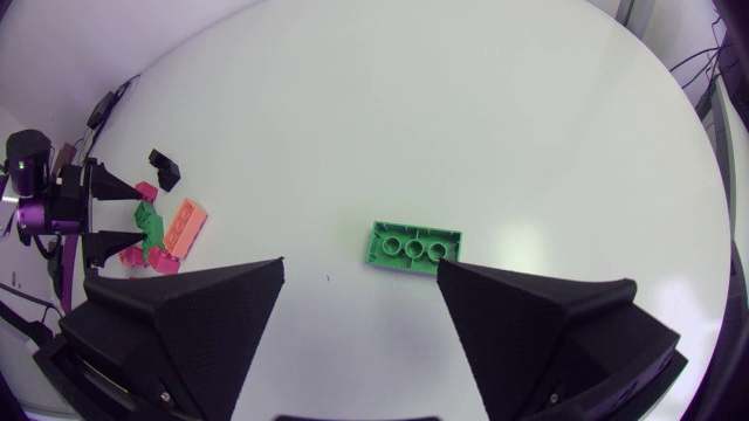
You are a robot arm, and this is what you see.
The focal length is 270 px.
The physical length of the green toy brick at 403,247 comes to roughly 6.3 centimeters.
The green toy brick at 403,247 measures 3.0 centimeters across.
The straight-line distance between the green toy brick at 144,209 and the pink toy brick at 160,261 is 11.7 centimeters.
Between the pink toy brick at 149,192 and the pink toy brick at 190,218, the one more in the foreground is the pink toy brick at 190,218.
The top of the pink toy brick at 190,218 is 2.2 centimeters above the table.
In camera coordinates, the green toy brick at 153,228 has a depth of 26.7 centimeters.
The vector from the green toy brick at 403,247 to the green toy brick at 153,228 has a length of 31.4 centimeters.
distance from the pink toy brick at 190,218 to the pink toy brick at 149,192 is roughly 14.7 centimeters
